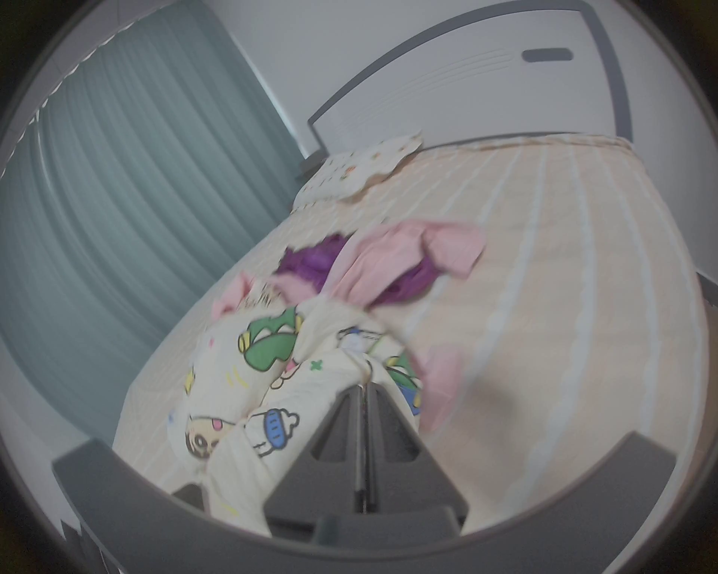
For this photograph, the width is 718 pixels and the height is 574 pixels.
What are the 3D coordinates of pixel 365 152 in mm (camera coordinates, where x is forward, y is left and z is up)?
(703, -30, 557)

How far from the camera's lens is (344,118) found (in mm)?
814

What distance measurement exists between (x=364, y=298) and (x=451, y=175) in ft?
1.434

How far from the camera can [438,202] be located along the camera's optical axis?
0.350 meters

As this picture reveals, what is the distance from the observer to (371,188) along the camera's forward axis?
0.609m

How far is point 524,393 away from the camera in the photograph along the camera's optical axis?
0.332ft

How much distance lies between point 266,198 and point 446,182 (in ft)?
4.340

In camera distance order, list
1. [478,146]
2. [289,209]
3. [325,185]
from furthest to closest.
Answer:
[289,209]
[325,185]
[478,146]

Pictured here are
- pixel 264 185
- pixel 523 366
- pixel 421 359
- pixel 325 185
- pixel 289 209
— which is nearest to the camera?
pixel 523 366

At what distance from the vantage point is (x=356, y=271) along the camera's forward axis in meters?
0.214

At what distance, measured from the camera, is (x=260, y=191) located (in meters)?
1.244

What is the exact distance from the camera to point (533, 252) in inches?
6.74

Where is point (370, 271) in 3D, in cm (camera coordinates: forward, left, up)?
(20.8, -1.3, 1.7)

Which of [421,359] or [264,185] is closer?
[421,359]

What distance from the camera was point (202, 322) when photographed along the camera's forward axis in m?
0.554

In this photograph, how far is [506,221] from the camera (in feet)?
0.738

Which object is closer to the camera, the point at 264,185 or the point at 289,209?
the point at 264,185

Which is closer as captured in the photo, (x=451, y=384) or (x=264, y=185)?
(x=451, y=384)

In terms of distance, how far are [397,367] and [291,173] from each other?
1.670 meters

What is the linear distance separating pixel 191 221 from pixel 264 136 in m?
0.809

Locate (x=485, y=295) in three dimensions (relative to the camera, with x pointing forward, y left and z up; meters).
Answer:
(0.172, -0.127, -0.008)

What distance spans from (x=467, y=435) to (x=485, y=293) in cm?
13.0

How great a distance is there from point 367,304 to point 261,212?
4.646 ft
